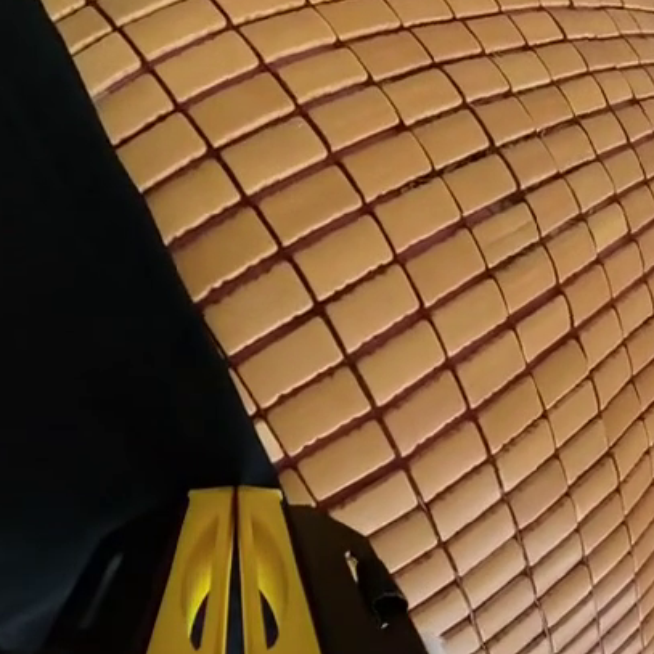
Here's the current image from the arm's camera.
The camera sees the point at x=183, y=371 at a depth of 142 millimetres.
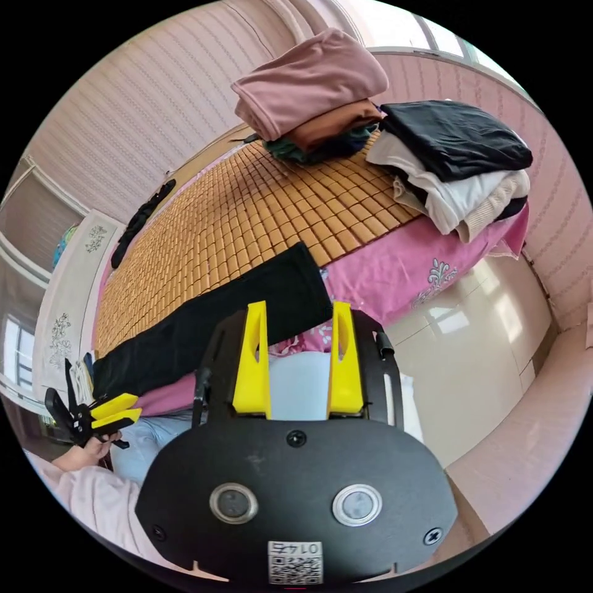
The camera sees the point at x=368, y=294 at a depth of 200 millimetres.
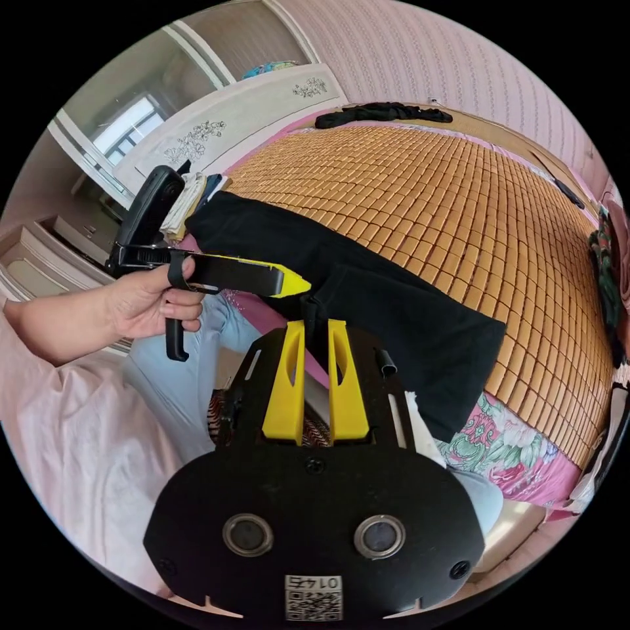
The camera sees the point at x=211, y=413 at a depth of 256 millimetres.
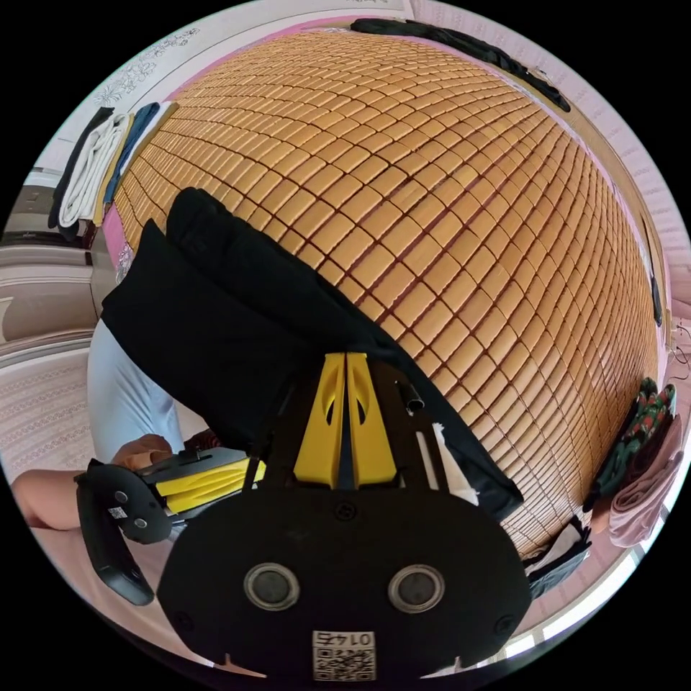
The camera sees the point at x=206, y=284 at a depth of 145 millimetres.
